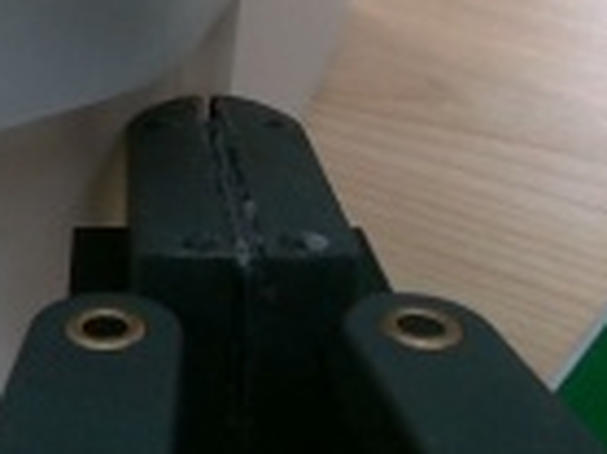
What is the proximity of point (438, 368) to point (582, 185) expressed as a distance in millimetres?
160

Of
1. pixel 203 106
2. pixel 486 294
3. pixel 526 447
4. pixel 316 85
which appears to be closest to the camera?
pixel 526 447

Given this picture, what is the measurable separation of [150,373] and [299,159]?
3.5 centimetres

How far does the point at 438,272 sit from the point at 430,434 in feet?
0.462

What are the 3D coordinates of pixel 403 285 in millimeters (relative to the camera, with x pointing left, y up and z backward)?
(-19, -11, -201)

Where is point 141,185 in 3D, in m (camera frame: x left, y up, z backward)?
(0.015, 0.004, -0.089)

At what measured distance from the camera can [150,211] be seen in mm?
85

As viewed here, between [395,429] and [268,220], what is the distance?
0.97 inches

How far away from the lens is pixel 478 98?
236 millimetres

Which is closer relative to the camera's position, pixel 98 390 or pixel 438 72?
pixel 98 390

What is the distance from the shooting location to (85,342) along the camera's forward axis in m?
0.071

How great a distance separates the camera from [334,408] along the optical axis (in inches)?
3.22

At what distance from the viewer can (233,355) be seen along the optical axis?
0.082 meters

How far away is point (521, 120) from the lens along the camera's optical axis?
232 millimetres

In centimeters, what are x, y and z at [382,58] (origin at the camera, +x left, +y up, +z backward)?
(-1.9, 4.2, -24.1)

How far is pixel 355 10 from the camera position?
251mm

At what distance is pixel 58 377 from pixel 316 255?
0.024 m

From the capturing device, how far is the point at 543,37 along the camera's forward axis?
0.250 m

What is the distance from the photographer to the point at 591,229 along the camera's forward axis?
0.215 metres

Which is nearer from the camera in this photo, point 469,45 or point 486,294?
point 486,294

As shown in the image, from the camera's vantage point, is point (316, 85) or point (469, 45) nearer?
point (316, 85)

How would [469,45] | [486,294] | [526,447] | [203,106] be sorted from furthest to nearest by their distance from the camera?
[469,45] > [486,294] > [203,106] > [526,447]

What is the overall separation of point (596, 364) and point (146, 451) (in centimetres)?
14.9
